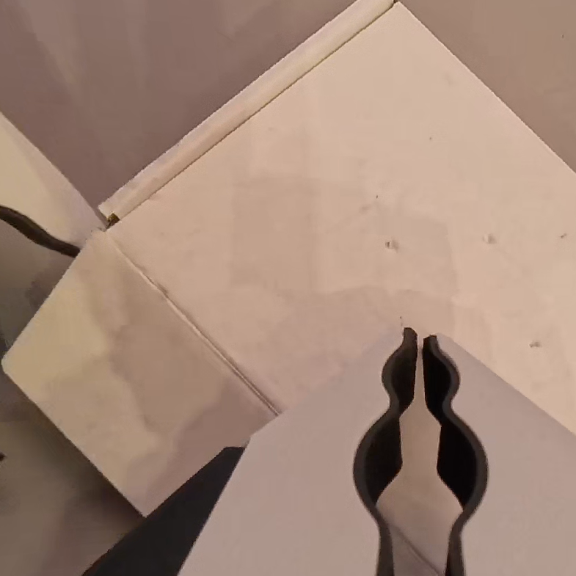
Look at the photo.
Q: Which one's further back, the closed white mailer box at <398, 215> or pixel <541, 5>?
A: pixel <541, 5>
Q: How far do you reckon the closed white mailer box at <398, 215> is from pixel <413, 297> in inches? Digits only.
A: 0.9
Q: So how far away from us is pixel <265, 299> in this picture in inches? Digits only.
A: 6.2
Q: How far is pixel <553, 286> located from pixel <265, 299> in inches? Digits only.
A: 3.0
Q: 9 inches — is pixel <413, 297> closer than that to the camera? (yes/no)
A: yes
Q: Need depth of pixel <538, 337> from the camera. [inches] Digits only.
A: 5.8
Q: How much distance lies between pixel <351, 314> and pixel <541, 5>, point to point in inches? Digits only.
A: 6.8
